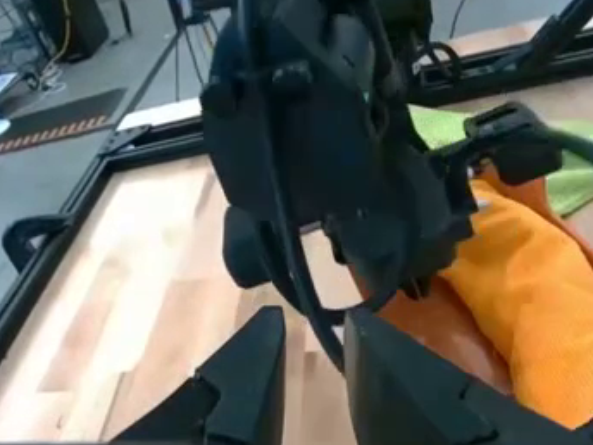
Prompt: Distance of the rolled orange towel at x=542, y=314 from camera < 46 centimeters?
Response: Yep

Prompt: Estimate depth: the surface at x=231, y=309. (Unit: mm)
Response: 448 millimeters

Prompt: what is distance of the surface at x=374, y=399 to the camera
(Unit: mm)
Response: 83 millimeters

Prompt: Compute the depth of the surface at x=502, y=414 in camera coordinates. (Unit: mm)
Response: 65 millimeters

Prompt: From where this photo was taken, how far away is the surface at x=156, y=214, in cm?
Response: 60.0 centimeters

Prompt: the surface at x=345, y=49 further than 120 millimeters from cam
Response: Yep

